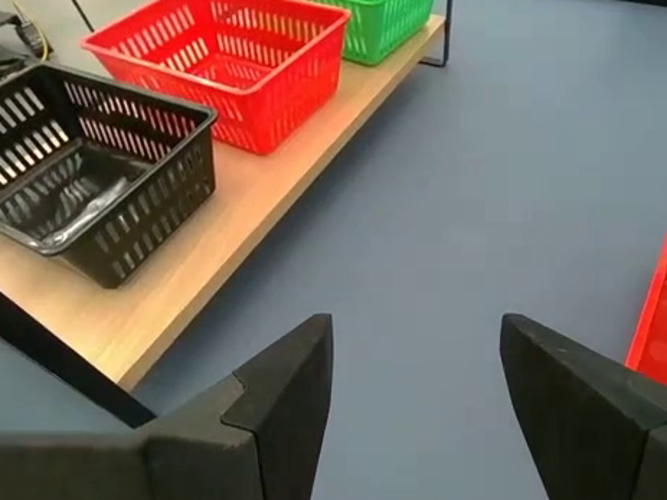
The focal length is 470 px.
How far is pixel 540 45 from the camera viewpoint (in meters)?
0.462

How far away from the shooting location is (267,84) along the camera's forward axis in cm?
27.6

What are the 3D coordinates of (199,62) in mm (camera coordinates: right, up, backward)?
(-110, 156, -399)

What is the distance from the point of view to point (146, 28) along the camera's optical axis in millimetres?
352

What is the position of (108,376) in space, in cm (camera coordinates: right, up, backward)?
(-10.5, -6.0, -22.8)

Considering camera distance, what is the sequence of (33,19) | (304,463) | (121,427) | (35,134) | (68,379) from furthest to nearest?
(33,19), (35,134), (121,427), (68,379), (304,463)

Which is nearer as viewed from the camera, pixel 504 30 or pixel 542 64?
pixel 542 64

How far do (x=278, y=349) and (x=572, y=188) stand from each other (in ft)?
1.034

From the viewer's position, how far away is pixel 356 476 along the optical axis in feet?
0.747

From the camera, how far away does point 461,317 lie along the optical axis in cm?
27.5

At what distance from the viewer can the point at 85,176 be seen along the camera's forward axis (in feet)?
1.086

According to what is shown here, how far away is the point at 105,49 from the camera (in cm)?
33.6

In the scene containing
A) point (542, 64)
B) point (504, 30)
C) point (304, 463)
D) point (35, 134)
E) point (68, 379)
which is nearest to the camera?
point (304, 463)

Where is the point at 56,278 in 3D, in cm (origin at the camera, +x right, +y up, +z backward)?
(-15.3, -1.6, -27.1)

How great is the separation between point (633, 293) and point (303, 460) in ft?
0.881

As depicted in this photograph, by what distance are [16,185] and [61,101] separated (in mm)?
62

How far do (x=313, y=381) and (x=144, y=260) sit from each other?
20.8 centimetres

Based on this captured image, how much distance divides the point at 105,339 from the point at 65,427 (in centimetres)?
6.7

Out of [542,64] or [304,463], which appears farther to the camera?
[542,64]

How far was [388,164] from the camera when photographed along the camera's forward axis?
1.221ft

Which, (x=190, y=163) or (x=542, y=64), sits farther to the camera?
(x=542, y=64)

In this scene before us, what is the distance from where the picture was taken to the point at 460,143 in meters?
0.379

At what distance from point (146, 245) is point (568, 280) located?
0.251 meters
